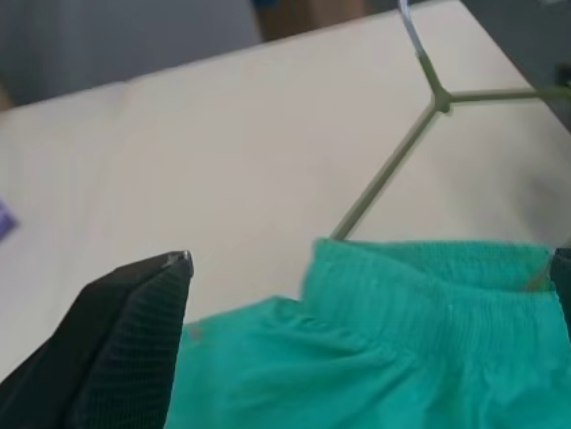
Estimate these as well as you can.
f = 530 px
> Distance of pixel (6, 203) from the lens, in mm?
About 513 millimeters.
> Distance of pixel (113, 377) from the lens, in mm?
About 69 millimeters.
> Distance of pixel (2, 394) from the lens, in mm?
About 65 millimeters.
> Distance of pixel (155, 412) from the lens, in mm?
About 83 millimeters.
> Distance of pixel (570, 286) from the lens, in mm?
About 93 millimeters.
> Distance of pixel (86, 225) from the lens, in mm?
About 452 millimeters.
